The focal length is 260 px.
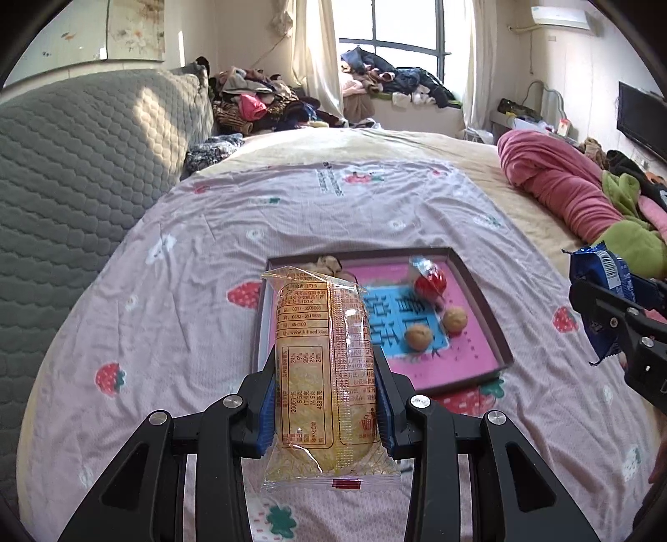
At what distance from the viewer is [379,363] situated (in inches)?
3.89

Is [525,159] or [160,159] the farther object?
[160,159]

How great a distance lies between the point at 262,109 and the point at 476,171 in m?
1.26

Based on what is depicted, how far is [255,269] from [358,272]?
16.7cm

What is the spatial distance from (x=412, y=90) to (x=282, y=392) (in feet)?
9.78

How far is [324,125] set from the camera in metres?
1.58

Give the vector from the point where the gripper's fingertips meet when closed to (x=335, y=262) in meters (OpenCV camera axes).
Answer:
(0.009, -0.066, 0.220)

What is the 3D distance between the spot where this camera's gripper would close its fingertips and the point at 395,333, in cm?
20.9

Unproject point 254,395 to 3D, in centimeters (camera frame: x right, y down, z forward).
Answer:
(-2.6, 3.8, 8.2)

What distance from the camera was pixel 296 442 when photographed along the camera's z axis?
7.8 centimetres

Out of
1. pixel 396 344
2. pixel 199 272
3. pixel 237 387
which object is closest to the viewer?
pixel 237 387

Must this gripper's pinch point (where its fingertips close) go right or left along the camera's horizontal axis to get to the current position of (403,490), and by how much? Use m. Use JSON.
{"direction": "right", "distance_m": 0.070}

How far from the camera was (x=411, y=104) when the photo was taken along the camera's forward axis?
2108 mm

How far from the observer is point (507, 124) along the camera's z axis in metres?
1.89

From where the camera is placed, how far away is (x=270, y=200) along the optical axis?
574mm

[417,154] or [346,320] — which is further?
[417,154]

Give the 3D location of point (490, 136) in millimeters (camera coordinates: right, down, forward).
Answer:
(1679, -1565, 1965)

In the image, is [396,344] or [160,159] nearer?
[396,344]

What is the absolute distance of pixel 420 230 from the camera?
18.40 inches

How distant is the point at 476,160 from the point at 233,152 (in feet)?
3.72

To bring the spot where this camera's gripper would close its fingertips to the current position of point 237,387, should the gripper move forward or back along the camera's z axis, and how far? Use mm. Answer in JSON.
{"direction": "forward", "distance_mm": 140}

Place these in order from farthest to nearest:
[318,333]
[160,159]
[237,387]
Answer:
[160,159]
[237,387]
[318,333]

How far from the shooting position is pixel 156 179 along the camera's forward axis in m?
0.73

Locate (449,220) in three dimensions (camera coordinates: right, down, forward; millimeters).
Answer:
(254, -139, 492)

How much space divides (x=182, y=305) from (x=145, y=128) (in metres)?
0.81

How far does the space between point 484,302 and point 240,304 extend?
13.83 inches

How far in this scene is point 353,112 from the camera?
2.10m
